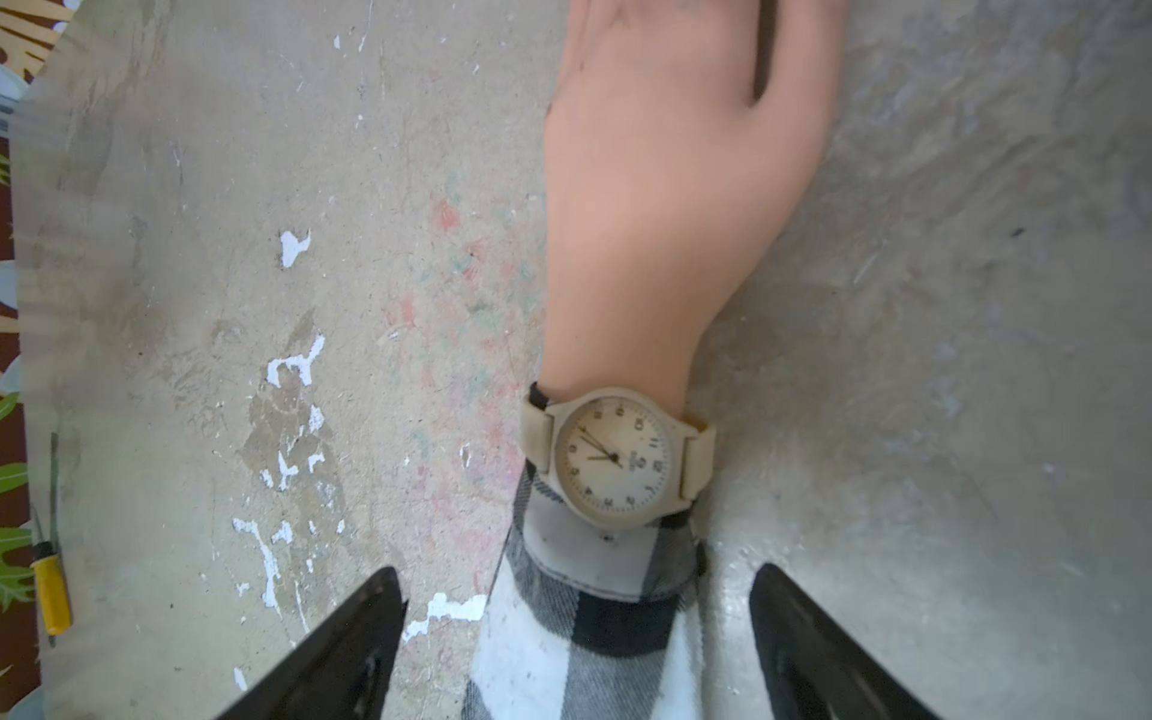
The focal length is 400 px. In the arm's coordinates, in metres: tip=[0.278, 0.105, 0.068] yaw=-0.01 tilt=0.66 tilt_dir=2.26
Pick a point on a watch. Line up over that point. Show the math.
Watch: pixel (621, 458)
Spot straight below the gripper: (593, 570)
Offset right in the image ≈ 0.008 m
Offset up in the image ≈ 0.028 m
Image right, in the arm's axes = (cos(yaw), sin(yaw)) = (cos(-0.01), sin(-0.01)) = (1.000, -0.010)
Image up, in the arm's axes = (-sin(yaw), cos(yaw)) = (0.010, 1.000)
Move = offset right × image right + offset up × image up = 0.008 × (1.000, -0.010) + 0.028 × (0.010, 1.000) = (0.008, 0.028) m
Goal = tip + move = (0.278, 0.105) + (0.008, 0.028) = (0.286, 0.133) m
Distance to move = √(0.008² + 0.028²) = 0.029 m
Lined up before moving (within 0.02 m)? 0.029 ≥ 0.02, so no
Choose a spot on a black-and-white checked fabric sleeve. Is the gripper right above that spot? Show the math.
Black-and-white checked fabric sleeve: pixel (590, 631)
Spot straight below the gripper: (593, 570)
Offset right in the image ≈ -0.002 m
Offset up in the image ≈ -0.015 m
Image right, in the arm's axes = (cos(yaw), sin(yaw)) = (cos(-0.01), sin(-0.01)) = (1.000, -0.010)
Image up, in the arm's axes = (-sin(yaw), cos(yaw)) = (0.010, 1.000)
Move = offset right × image right + offset up × image up = -0.002 × (1.000, -0.010) + (-0.015) × (0.010, 1.000) = (-0.002, -0.015) m
Goal = tip + move = (0.278, 0.105) + (-0.002, -0.015) = (0.276, 0.090) m
Distance to move = √((-0.002)² + (-0.015)²) = 0.015 m
Lined up (within 0.02 m)? 0.015 < 0.02, so yes
